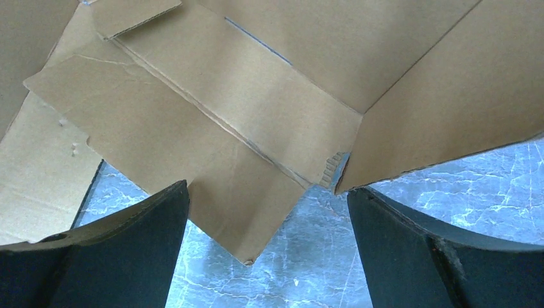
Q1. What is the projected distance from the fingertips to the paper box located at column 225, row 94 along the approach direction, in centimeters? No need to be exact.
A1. 7

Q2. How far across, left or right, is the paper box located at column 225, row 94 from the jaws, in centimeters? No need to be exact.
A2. left: 3

